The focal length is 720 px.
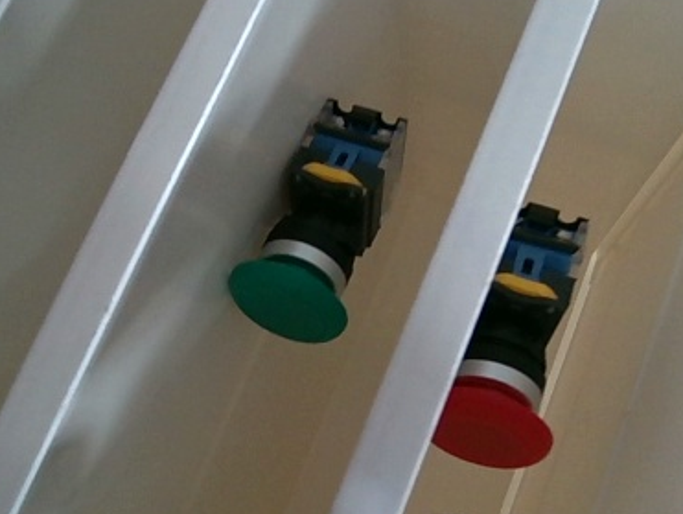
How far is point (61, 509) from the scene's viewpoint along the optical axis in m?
0.161

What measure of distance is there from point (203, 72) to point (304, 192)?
77mm

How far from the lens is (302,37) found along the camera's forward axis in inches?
8.05

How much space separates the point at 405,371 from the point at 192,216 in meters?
0.075

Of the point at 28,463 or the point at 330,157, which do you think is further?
the point at 330,157

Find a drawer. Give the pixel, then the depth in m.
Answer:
(448, 292), 0.135 m

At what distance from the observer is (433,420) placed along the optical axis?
0.129 meters

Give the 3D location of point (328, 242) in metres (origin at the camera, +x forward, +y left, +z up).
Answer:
(0.226, 0.004, 0.005)

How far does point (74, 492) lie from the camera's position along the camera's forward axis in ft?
0.541

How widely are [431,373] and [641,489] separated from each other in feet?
0.296

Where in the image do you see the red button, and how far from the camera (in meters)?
[499, 391], 0.216 meters

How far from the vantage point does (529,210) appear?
0.251 meters

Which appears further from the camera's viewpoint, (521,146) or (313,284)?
(313,284)

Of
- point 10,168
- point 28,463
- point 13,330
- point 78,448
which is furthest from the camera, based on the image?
point 13,330

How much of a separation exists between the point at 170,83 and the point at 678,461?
14.7 cm

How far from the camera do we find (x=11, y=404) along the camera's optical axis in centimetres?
14.1

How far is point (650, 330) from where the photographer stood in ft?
0.768

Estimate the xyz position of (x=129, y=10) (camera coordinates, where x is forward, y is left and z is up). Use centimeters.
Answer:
(21.4, 6.4, 7.4)

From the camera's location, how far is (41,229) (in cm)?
21.2
